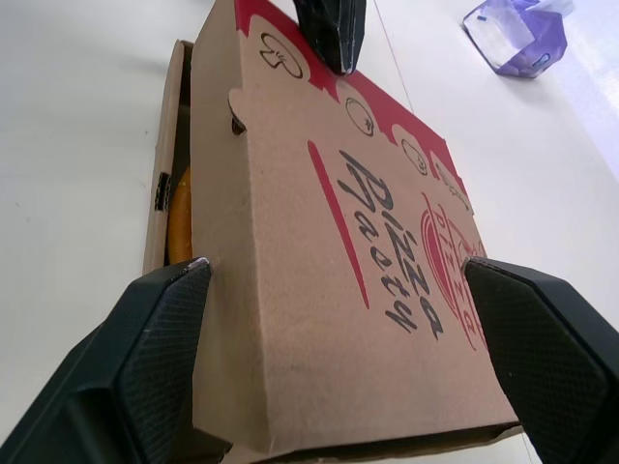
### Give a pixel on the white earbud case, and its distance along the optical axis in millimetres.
not in the image

### Give the pixel coordinates of the pizza.
(181, 217)

### Need depth of point (114, 176) from the camera. (Unit: millimetres)
approximately 179 millimetres

